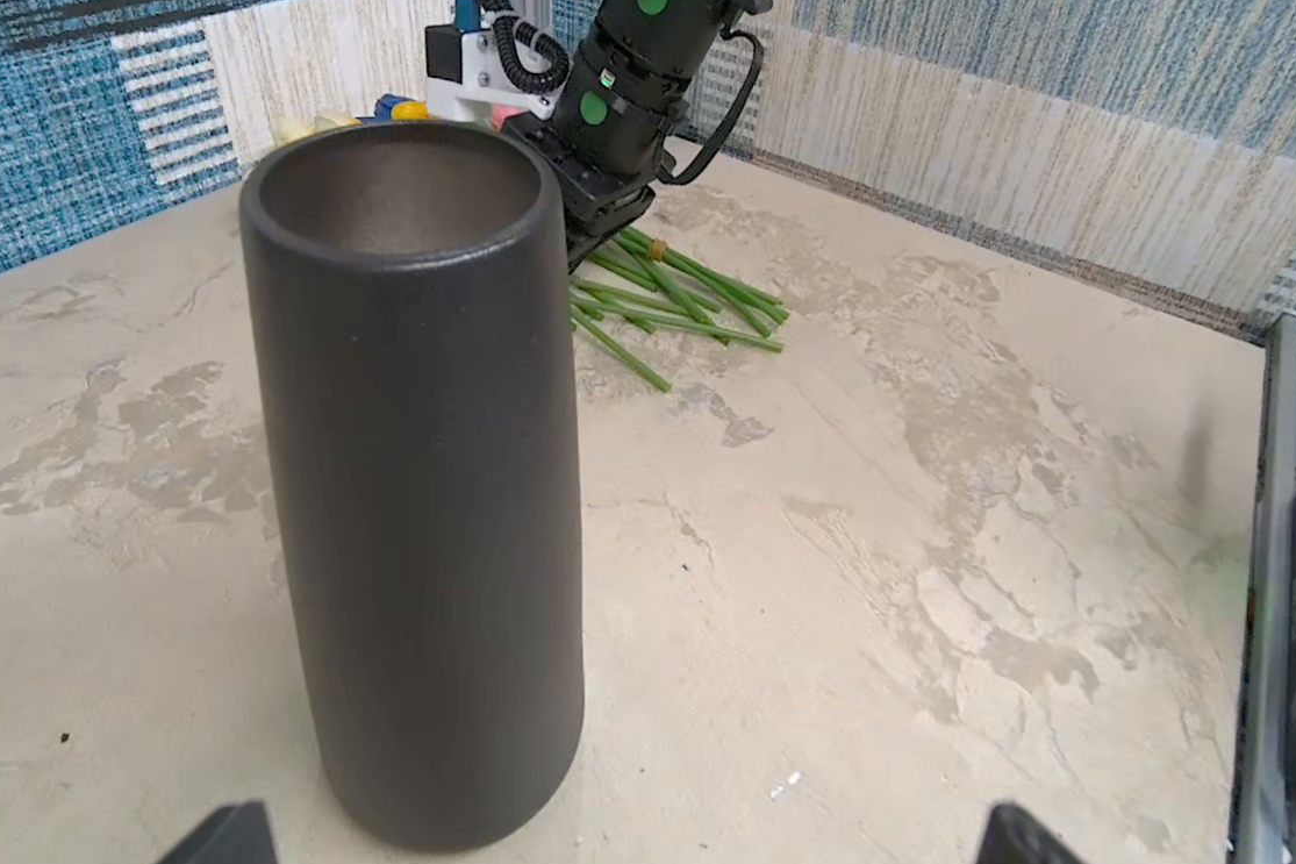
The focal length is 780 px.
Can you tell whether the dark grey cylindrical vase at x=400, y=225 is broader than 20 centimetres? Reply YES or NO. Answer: NO
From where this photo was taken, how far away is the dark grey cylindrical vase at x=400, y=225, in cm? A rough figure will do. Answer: I'd say 20 centimetres.
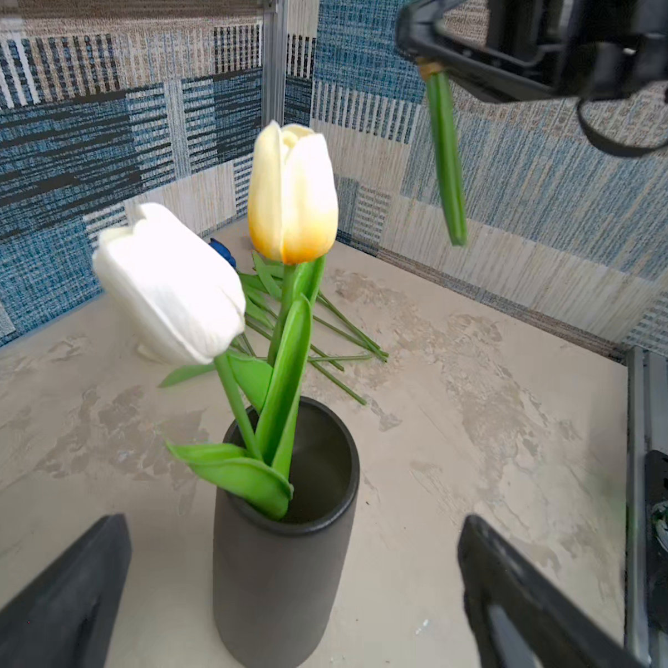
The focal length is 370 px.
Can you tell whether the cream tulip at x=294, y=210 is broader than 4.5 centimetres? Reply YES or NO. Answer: NO
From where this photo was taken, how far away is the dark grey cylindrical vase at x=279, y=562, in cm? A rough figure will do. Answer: I'd say 17 centimetres.
